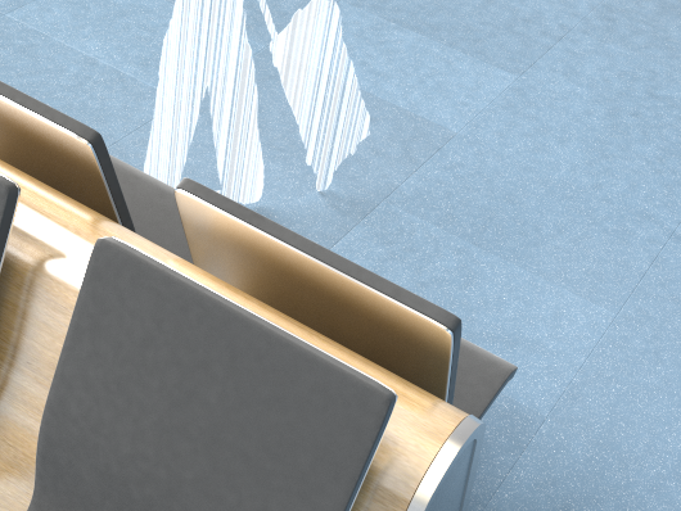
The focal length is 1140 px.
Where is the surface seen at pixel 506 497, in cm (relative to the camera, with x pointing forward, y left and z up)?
(255, -37, -54)

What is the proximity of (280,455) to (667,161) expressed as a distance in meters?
2.59

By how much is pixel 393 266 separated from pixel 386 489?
160 centimetres

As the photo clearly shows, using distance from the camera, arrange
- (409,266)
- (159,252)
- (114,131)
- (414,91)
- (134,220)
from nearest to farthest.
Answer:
(159,252), (134,220), (409,266), (114,131), (414,91)

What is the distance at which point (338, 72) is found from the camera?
3.08 m

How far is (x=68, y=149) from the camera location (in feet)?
6.09

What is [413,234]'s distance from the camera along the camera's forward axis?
325cm

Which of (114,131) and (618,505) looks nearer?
(618,505)

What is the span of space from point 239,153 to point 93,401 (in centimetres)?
151

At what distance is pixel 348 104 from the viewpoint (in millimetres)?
3180

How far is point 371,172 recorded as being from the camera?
11.3ft

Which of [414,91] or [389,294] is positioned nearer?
[389,294]

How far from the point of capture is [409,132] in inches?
144

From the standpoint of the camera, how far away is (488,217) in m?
3.38

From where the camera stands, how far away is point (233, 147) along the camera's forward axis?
3.05m

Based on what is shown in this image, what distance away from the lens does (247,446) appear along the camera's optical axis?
156cm

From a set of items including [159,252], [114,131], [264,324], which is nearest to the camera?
[264,324]

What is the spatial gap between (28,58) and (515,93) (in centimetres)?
163

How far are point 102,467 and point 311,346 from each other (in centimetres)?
40

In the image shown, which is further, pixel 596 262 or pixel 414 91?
pixel 414 91

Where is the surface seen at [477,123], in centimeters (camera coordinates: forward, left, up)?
(378, -44, 43)

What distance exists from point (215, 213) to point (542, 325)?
1.51 meters

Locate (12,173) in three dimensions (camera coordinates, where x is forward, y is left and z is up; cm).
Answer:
(187, 54, 13)
